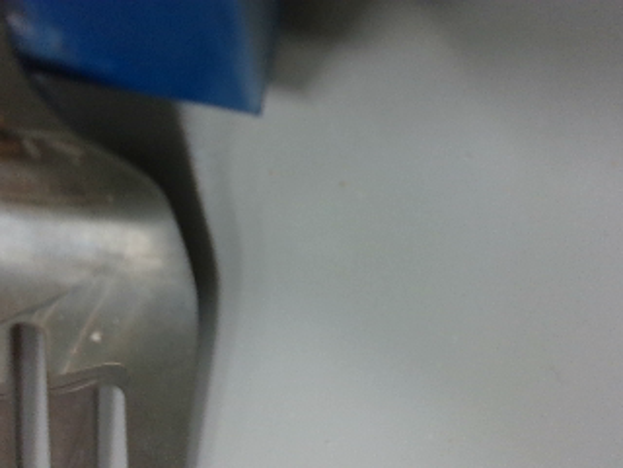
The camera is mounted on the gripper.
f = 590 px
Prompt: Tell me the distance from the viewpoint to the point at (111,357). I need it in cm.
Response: Looks like 7.9 centimeters.

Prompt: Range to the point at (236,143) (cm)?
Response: The camera is 7.2 centimeters from the point at (236,143).

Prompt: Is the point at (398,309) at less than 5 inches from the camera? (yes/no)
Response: yes

